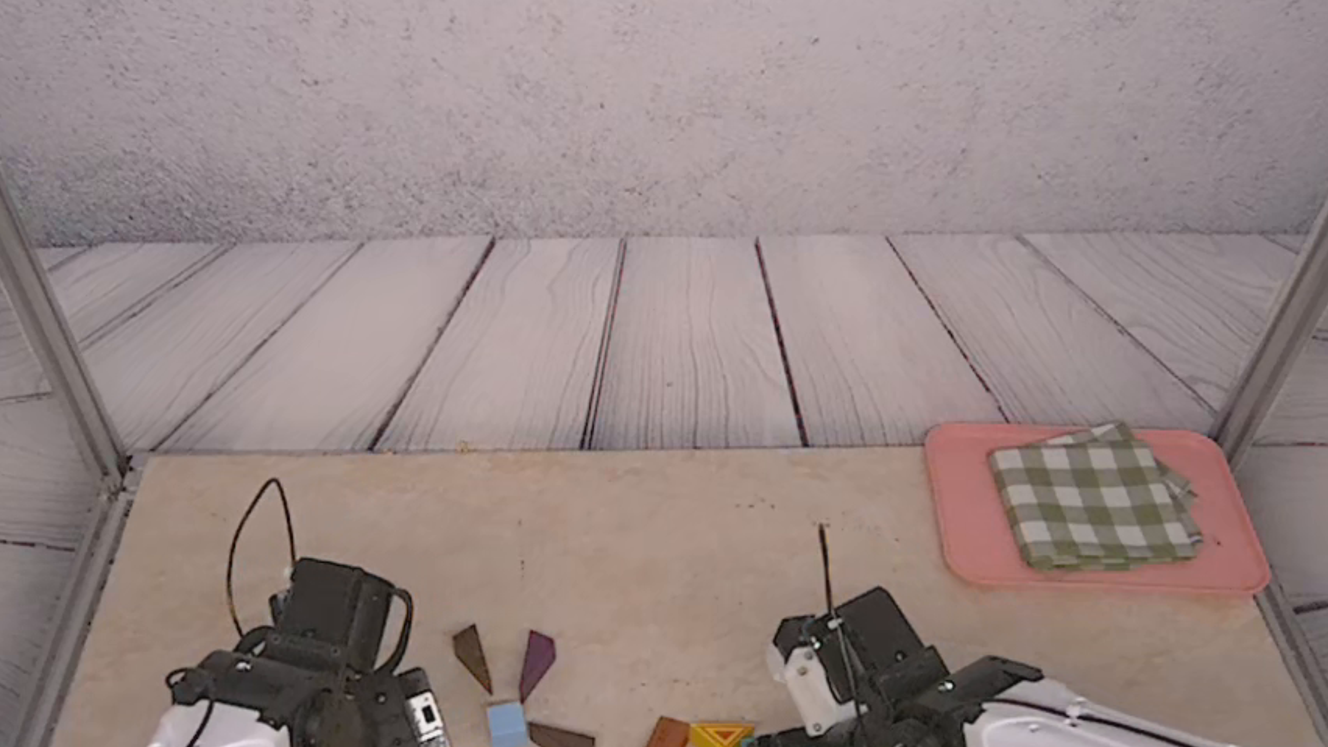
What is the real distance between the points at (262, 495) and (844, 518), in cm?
63.0
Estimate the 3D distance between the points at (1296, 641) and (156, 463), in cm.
116.3
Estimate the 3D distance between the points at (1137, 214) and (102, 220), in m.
0.93
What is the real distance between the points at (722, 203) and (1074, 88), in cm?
30.4
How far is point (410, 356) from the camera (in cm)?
118.4
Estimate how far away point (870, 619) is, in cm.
74.9
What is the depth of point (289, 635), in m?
0.69
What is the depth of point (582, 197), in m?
1.05
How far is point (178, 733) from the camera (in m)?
0.58
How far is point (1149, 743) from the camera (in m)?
0.58
